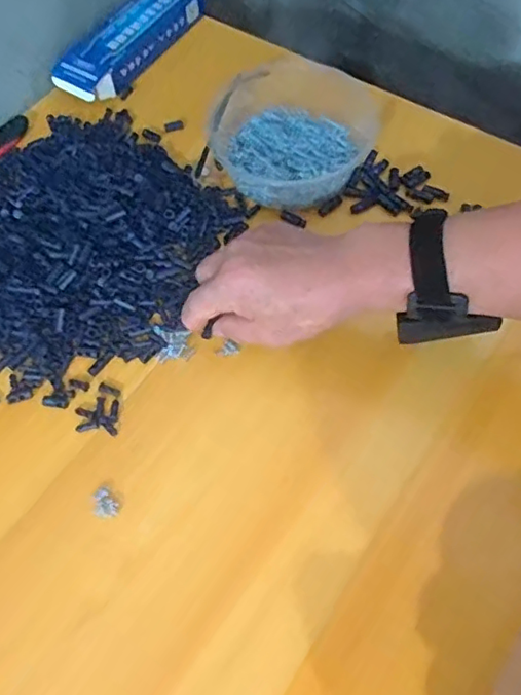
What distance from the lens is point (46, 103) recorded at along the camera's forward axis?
1.915 feet

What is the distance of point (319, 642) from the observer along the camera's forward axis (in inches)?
14.60

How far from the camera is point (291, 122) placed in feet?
1.778

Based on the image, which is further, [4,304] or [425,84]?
[425,84]

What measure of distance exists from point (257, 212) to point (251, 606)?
1.029ft

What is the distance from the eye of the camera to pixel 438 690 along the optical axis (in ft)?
1.154

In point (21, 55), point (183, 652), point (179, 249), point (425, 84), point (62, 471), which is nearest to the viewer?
point (183, 652)

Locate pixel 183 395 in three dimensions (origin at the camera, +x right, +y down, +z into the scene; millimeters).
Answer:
(-57, 35, 441)

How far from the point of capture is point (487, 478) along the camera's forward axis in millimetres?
407

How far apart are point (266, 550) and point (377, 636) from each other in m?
0.083

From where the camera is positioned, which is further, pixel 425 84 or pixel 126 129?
pixel 425 84

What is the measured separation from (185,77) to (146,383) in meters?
0.333

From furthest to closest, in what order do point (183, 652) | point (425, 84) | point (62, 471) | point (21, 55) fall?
point (425, 84), point (21, 55), point (62, 471), point (183, 652)

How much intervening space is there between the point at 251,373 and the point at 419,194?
0.726ft

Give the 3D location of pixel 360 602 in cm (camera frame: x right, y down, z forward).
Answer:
(6.1, 15.7, 37.5)

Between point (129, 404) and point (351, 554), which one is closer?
point (351, 554)

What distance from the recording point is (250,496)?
0.405 m

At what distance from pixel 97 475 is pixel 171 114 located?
354 mm

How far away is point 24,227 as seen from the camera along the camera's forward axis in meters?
0.480

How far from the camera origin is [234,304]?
403 millimetres

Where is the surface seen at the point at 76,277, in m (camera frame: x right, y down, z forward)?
(-0.144, -0.055, 0.464)

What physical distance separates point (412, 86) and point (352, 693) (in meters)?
0.930

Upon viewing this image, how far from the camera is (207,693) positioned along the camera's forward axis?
0.362 meters
